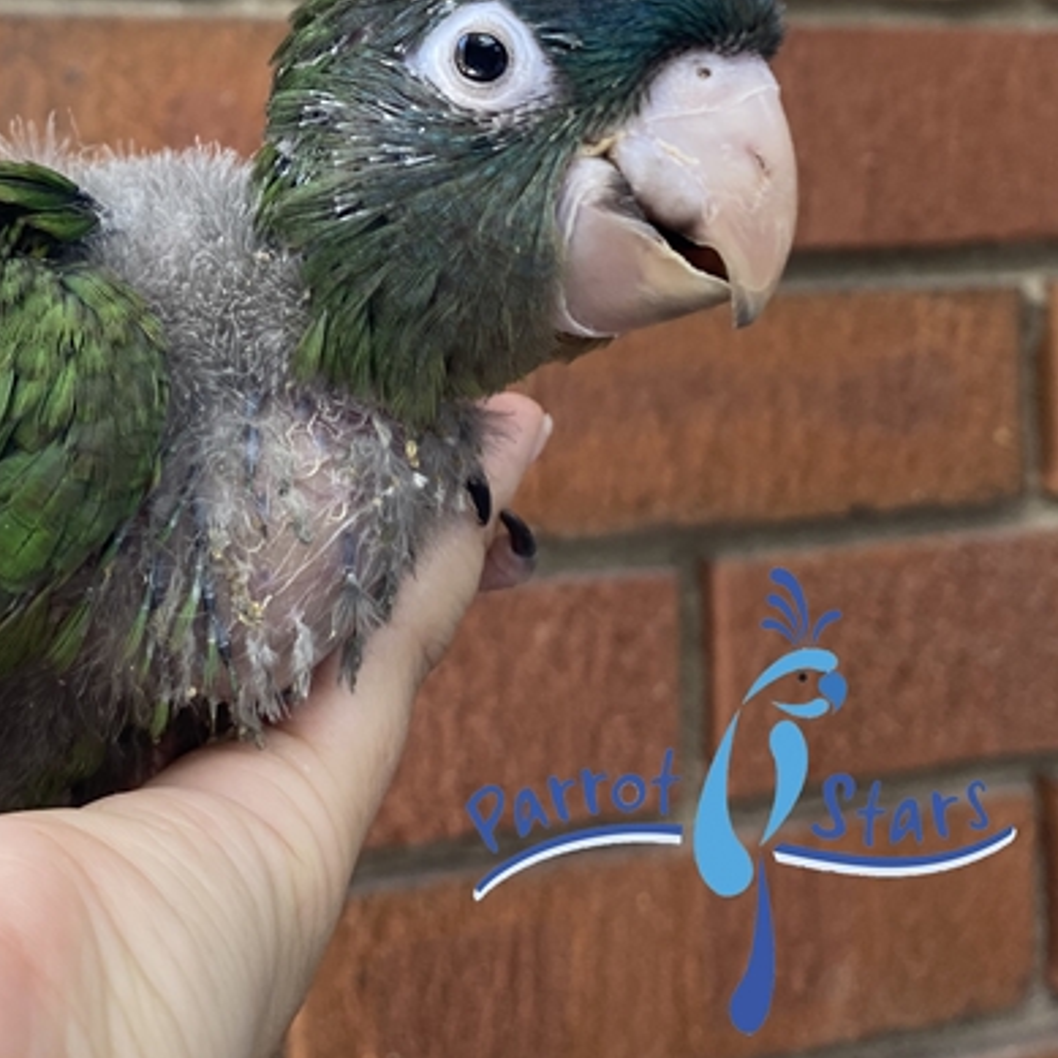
### i need the depth for the red brick at (629, 977)
Round it. Tell me briefly.
Somewhere near 0.48 m.

